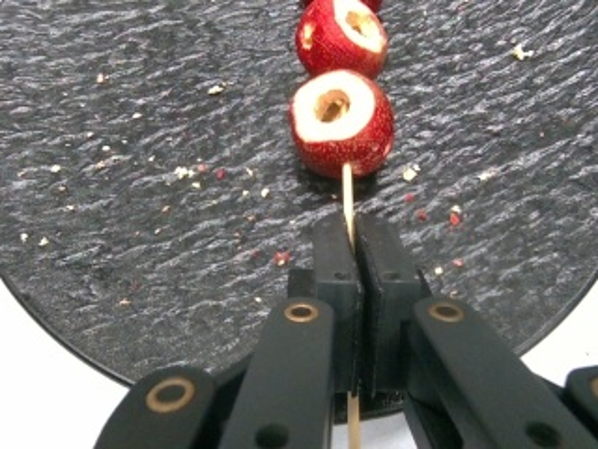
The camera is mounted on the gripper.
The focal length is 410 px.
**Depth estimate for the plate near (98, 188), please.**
124 mm

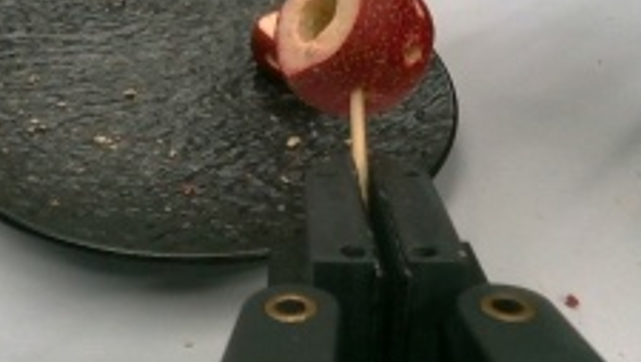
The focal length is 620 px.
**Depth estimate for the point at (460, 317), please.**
71 mm

